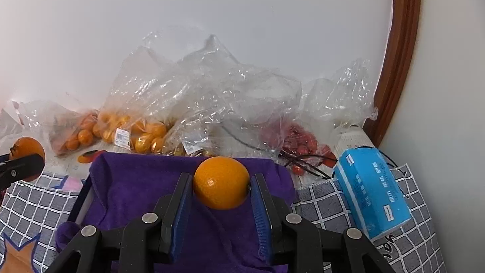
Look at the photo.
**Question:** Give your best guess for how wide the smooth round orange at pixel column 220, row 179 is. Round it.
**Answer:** Around 0.03 m

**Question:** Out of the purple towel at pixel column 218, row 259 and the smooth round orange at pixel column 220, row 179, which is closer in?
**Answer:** The smooth round orange

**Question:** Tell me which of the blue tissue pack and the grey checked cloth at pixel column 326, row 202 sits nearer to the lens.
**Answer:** The blue tissue pack

